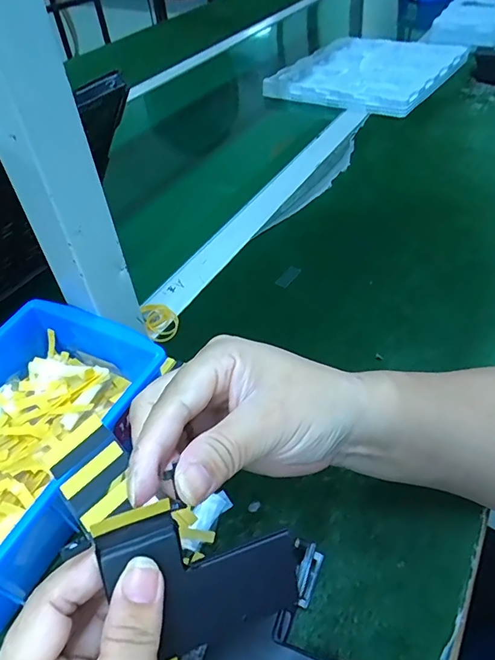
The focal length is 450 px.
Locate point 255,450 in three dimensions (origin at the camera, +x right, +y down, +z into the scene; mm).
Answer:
(3, 50, 184)

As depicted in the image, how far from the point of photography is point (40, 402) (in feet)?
1.14

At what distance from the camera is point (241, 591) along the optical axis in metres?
0.19

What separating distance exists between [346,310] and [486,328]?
13.1 cm

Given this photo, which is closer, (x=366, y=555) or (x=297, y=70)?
(x=366, y=555)

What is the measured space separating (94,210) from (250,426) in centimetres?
20.4

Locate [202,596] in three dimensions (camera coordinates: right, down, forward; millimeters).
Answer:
(-18, 108, 182)

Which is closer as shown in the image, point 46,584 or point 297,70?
point 46,584

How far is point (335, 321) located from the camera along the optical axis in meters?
0.43

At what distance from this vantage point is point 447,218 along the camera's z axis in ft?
1.75

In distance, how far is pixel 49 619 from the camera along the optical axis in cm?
15.6

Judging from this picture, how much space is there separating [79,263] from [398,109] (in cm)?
64.1

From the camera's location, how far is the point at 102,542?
6.66 inches

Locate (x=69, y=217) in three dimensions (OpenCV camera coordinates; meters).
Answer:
(-0.116, -0.073, 0.291)

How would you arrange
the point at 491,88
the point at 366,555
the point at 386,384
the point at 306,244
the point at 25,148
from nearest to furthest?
the point at 386,384 < the point at 25,148 < the point at 366,555 < the point at 306,244 < the point at 491,88

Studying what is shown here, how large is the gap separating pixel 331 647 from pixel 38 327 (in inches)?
12.26

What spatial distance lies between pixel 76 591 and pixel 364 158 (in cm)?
64.8

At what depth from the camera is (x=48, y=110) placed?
25.1cm

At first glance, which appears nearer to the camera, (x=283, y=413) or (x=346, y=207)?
(x=283, y=413)

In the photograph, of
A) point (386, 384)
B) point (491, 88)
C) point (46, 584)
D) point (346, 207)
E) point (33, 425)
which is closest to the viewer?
point (46, 584)

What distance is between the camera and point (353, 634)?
0.25m

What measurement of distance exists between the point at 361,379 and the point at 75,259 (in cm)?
21.0

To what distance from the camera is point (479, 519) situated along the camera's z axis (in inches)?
11.57
